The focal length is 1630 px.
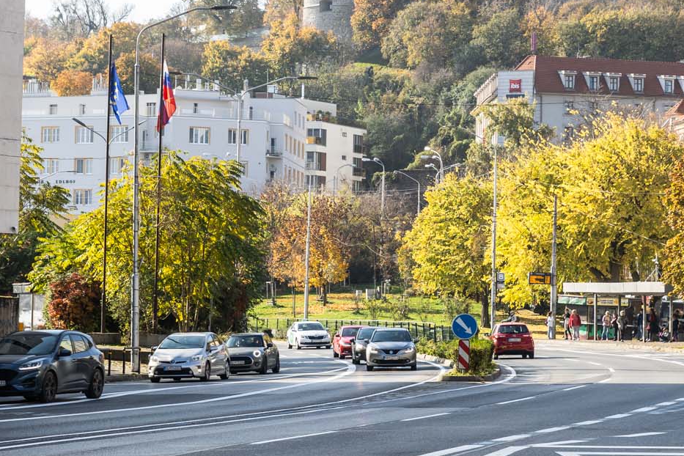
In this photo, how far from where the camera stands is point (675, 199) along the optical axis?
6936 cm

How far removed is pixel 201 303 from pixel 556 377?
68.3 feet

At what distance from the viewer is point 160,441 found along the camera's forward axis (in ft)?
72.0

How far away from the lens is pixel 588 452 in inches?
783

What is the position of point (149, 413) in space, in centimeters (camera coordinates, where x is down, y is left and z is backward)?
(325, 336, -2880)

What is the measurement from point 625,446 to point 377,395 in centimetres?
1513

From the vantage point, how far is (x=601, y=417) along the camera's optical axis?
27.1 m

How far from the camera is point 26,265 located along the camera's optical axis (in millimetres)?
71690

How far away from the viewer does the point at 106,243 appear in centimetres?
5776

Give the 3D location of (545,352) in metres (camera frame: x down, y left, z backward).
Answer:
(5.11, -8.32, -67.02)

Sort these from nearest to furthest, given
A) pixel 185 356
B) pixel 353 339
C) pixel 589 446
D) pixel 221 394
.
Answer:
pixel 589 446, pixel 221 394, pixel 185 356, pixel 353 339

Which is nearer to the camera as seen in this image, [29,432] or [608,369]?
[29,432]

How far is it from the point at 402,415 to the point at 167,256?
31270 mm

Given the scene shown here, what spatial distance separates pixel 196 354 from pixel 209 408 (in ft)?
48.1

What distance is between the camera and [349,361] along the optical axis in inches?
2528

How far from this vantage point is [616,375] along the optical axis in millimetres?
45037

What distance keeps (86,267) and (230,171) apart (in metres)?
6.38

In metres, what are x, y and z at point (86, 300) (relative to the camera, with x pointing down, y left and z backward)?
(2.72, 9.59, -61.49)

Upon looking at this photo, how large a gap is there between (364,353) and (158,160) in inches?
380

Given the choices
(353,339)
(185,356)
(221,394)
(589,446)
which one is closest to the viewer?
(589,446)

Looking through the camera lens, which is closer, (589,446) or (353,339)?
(589,446)

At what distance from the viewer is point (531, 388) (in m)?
37.6
